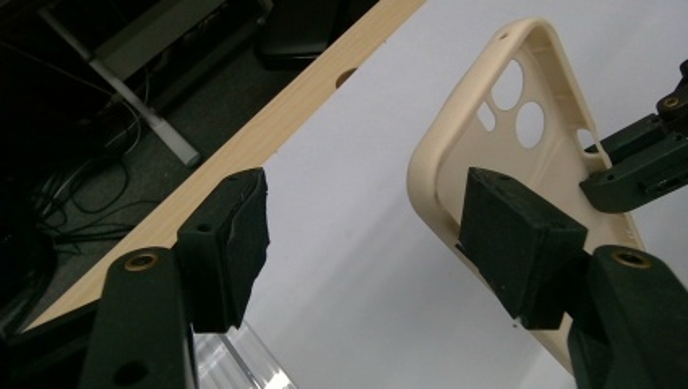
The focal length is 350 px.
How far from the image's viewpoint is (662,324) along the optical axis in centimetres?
5.3

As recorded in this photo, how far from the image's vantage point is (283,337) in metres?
0.295

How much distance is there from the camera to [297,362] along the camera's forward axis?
0.281m

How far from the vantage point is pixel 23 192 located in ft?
4.830

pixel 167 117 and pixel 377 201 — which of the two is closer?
pixel 377 201

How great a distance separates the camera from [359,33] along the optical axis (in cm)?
51.2

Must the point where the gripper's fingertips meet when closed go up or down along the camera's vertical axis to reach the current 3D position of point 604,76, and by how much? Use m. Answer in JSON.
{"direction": "up", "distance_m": 0.116}

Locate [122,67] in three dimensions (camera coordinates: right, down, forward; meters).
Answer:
(-0.836, -0.482, 1.320)

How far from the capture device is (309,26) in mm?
893

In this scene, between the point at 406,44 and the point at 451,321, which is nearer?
the point at 451,321

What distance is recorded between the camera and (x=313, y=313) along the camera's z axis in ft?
0.978

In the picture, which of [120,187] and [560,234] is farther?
[120,187]

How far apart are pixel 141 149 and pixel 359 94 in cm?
138.2

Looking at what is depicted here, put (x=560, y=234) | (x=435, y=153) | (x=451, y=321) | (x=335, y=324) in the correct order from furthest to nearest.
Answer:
(x=335, y=324) > (x=451, y=321) > (x=435, y=153) > (x=560, y=234)

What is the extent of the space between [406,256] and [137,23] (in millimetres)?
1454

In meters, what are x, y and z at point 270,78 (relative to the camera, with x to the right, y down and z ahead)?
(-0.316, -0.499, 1.510)

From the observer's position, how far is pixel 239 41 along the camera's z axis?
1.724 meters

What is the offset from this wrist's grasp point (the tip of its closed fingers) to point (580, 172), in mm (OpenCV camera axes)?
(94, -12, 42)

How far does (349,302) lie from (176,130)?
144.3 cm

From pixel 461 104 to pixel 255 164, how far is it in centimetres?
36.2

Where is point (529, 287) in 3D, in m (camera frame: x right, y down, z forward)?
(0.039, 0.020, 0.074)

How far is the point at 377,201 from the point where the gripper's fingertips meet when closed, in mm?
227

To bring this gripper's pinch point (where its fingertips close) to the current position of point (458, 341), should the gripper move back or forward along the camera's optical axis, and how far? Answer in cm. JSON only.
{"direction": "forward", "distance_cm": 14.6}

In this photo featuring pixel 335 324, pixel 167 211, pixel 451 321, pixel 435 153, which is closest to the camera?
pixel 435 153

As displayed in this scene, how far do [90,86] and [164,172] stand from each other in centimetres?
51.8

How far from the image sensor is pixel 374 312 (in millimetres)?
285

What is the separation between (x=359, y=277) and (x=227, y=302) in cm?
23.3
